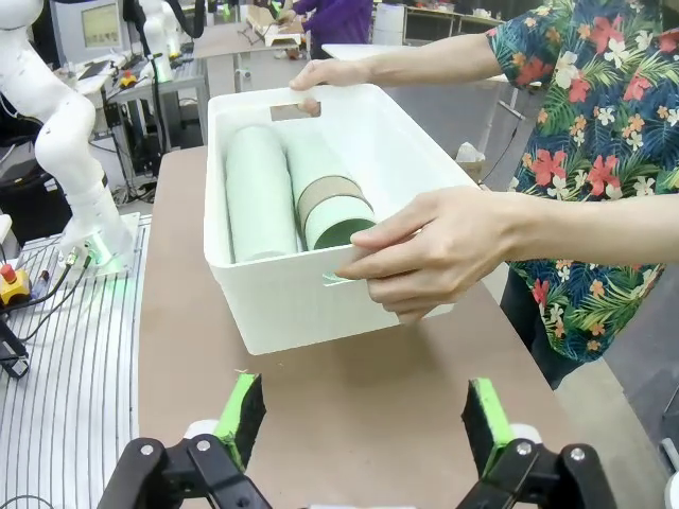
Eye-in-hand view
<question>How much distance separates the camera from the basket seen at (x=286, y=309), in centimetres? Roughly is fine.</question>
<answer>37</answer>
<question>How much distance separates the camera from point (x=286, y=483), in centimetres? Roughly is fine.</question>
<answer>42</answer>
<question>How much distance separates the camera from point (x=152, y=313), in centimetres? Roughly is fine.</question>
<answer>59</answer>
